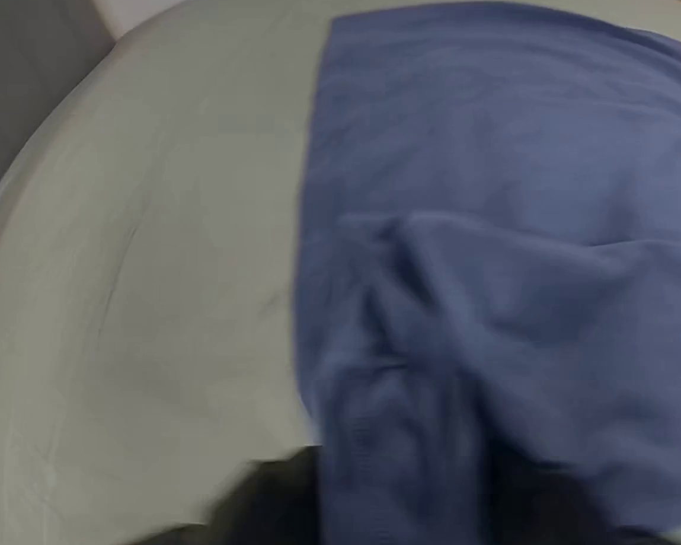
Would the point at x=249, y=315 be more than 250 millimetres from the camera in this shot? No.
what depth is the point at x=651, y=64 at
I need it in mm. 167 millimetres.
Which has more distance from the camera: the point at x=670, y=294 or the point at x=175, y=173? The point at x=175, y=173.
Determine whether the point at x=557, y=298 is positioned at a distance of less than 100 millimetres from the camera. No.
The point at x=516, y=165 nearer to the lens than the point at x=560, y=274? No.
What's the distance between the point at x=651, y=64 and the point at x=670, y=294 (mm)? 222 millimetres.
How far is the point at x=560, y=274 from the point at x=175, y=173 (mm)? 243 millimetres.
